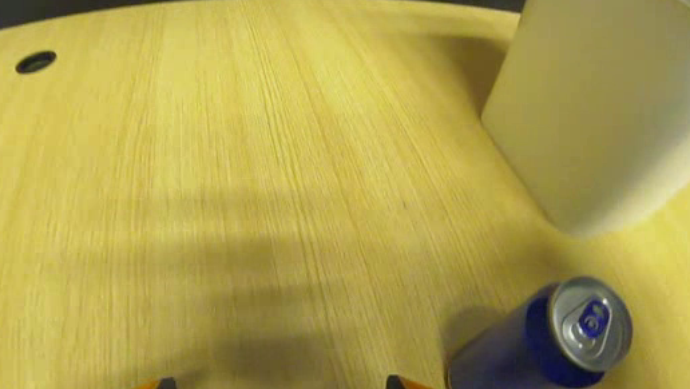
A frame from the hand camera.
At what distance from the camera does the table near column 175, row 185 appear in cm?
24.6
Kindly provide the distance between the spot at column 383, row 336 and the table near column 175, row 185. (in cm)
15.7
Of the spot at column 345, row 44 and the spot at column 590, row 141, which is a longer way from the camera?
spot at column 345, row 44
Say the depth of the spot at column 46, row 282. (in cm)
18.5
Work out which of the spot at column 195, row 201 and the spot at column 141, row 80 is closer to the camera.
spot at column 195, row 201
How far is the spot at column 383, row 336 from me, looking through this camera in cm?
20.5
